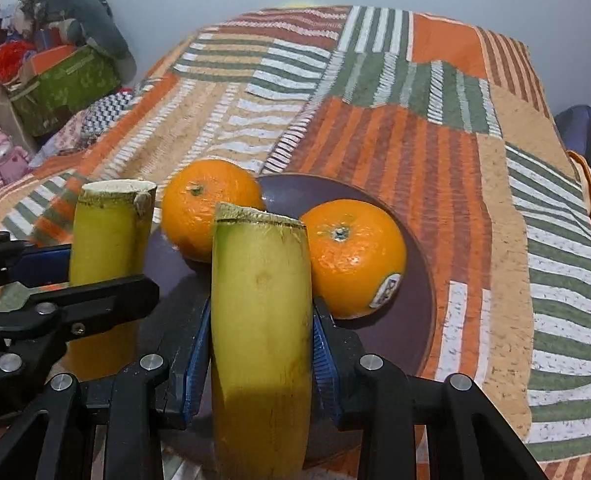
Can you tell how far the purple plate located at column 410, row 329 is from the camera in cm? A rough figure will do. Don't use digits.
Fourteen centimetres.

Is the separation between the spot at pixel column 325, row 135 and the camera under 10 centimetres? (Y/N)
N.

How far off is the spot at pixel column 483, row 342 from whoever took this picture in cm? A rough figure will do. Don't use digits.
Fourteen centimetres.

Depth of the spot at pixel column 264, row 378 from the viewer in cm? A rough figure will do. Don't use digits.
Nine centimetres.

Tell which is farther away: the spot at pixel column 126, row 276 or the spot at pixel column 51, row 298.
The spot at pixel column 126, row 276.

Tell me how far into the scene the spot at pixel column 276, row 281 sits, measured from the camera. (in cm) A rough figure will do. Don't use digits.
Nine centimetres.

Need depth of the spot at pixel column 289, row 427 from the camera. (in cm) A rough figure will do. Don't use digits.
Nine centimetres.

